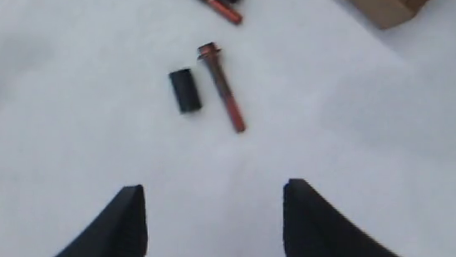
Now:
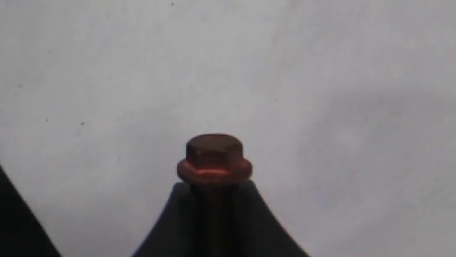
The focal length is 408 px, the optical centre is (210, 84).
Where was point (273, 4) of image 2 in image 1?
[220, 191]
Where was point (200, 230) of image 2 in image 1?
on the gripper
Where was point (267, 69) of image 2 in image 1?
[229, 251]
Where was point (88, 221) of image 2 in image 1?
out of view
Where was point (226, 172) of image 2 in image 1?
moved
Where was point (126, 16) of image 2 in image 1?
hidden
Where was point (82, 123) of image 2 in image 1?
out of view
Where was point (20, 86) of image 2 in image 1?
out of view
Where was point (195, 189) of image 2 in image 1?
on the gripper
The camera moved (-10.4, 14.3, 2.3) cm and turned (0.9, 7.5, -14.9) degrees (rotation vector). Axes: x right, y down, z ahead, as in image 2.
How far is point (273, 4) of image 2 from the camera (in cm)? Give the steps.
Match in image 1: (220, 191)
Lens distortion: small
Corrected for the turn = (220, 191) rotated by (-0.9, -7.5, 14.9) degrees = (138, 191)
Parallax in y = 191 - 4 = 187 px
Pixels from centre = 191 - 84 = 107 px
Depth = (focal length * move down - pixels from centre * move ahead) / parallax = (408 * 14.3 - 107 * 2.3) / 187 = (5834.4 - 246.1) / 187 = 5588.3 / 187 = 29.9 cm
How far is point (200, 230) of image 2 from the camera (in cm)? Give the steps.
Match in image 1: it moves with the camera, so can't triangulate
Depth ≈ 10.1 cm
